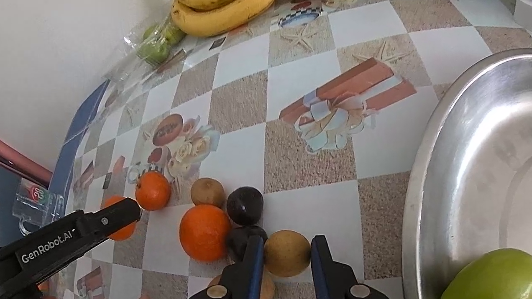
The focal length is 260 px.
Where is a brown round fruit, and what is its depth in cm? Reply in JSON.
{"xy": [286, 249], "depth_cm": 12.6}
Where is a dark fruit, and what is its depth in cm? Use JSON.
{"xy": [244, 202], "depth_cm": 16.5}
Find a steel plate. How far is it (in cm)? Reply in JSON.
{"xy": [495, 126], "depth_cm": 12.2}
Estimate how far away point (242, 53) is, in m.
0.261
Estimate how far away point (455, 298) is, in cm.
9.0
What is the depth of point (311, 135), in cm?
18.5
